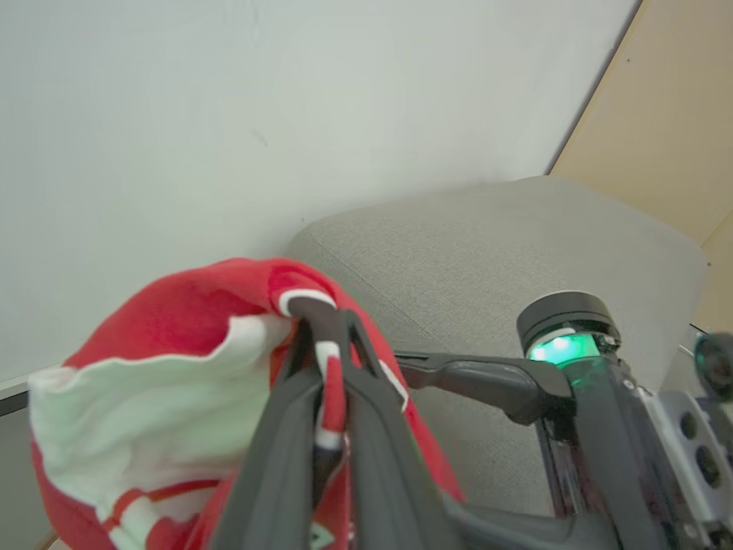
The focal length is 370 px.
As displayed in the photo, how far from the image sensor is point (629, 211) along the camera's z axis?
1003 millimetres

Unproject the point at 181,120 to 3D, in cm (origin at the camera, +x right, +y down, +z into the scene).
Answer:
(-26.2, -22.1, 50.8)

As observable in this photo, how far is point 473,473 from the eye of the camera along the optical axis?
1.476ft

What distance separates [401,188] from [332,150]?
0.961ft

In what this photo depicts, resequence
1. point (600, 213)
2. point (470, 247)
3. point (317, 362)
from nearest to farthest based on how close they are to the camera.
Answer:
point (317, 362)
point (470, 247)
point (600, 213)

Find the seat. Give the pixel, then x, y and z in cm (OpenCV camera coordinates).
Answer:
[481, 244], at (18.6, -4.9, 64.3)

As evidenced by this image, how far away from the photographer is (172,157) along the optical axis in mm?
527

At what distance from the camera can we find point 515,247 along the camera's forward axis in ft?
2.159

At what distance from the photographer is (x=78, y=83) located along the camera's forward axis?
0.398 meters

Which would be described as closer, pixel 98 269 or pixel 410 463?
pixel 410 463

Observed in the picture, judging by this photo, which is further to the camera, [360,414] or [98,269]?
[98,269]

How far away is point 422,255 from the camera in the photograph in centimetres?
59.2

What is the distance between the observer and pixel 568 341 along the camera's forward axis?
0.179 meters

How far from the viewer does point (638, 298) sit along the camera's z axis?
63.2cm

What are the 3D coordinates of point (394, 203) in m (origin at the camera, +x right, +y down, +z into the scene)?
(0.052, -0.139, 0.747)

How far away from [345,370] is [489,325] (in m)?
0.454

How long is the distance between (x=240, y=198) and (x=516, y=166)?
3.775 feet

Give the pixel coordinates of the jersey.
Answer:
(175, 321)

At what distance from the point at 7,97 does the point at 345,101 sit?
51.2 centimetres
